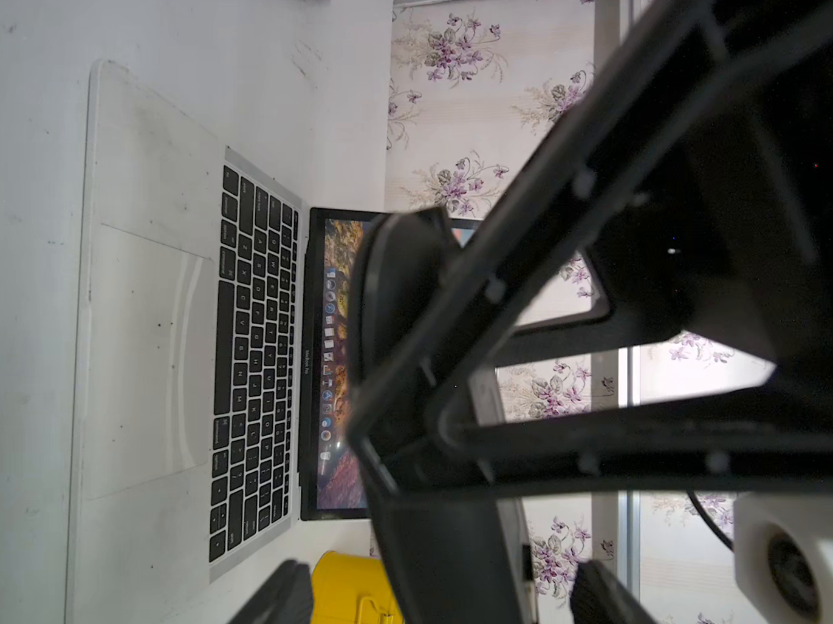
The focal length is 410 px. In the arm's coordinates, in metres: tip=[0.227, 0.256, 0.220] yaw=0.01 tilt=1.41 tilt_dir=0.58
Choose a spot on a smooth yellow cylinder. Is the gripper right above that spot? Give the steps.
Smooth yellow cylinder: at (356, 620)
Going straight down, the gripper lands: left of the picture
Error right in the picture: about 0.326 m
Error up in the picture: about -0.181 m
Picture right, in the arm's axes = (cos(yaw), sin(yaw)) = (cos(0.01), sin(0.01)) = (1.000, 0.010)
Picture up, in the arm's axes = (-sin(yaw), cos(yaw)) = (-0.010, 1.000)
Move = error right * picture right + error up * picture up = 0.326 * (1.000, 0.010) + (-0.181) * (-0.010, 1.000) = (0.328, -0.178) m
Goal = tip + move = (0.227, 0.256) + (0.328, -0.178) = (0.555, 0.078) m
Distance to move = sqrt(0.328^2 + (-0.178)^2) = 0.373 m
Lined up (within 0.02 m)? 0.373 >= 0.02, so no
